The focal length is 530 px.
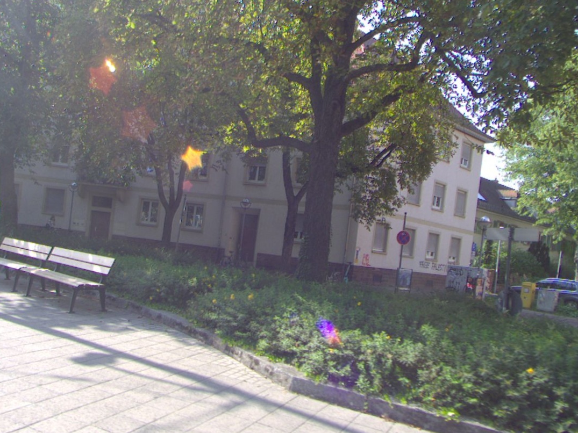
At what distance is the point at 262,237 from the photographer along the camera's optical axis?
3084cm

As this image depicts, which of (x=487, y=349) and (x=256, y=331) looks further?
(x=256, y=331)

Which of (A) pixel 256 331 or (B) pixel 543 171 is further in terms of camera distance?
(B) pixel 543 171

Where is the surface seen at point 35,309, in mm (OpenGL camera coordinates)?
(-3845, -1352, -7648)

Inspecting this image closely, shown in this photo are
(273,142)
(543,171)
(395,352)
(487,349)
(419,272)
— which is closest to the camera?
(487,349)

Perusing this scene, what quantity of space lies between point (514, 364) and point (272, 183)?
2667 cm

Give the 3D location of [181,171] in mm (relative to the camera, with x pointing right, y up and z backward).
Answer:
(-5785, 2354, -28280)

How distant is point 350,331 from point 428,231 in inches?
1124

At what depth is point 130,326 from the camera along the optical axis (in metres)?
7.26

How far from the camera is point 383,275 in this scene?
30.2 m

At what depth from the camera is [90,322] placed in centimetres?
722

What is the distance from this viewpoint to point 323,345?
5.36 meters

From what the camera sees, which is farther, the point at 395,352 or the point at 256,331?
the point at 256,331

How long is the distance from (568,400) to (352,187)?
990 inches

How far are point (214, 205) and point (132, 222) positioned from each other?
5.53 meters

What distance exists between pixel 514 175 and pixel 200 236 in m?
24.5

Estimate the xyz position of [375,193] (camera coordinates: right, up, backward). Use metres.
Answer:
(4.12, 1.06, -26.48)

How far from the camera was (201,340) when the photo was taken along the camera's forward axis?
22.0 ft

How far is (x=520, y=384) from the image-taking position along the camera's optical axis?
4556 mm

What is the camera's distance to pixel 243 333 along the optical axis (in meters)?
6.52

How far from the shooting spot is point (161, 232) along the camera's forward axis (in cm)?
3247

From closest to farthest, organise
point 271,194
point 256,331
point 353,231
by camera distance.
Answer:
1. point 256,331
2. point 353,231
3. point 271,194

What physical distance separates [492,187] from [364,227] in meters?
30.6
